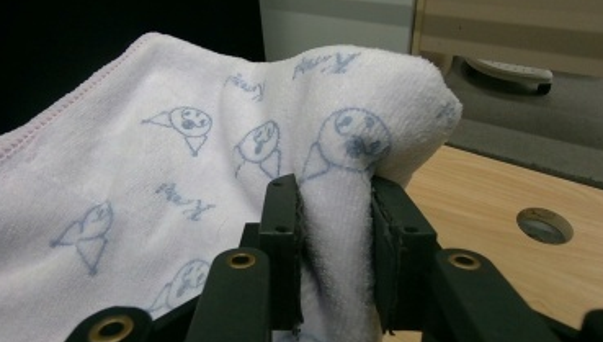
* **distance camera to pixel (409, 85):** 9.4 cm
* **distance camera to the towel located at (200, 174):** 12.6 cm
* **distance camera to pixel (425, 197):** 40.0 cm
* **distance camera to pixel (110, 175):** 12.6 cm
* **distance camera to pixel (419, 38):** 134.2 cm
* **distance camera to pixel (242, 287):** 6.1 cm
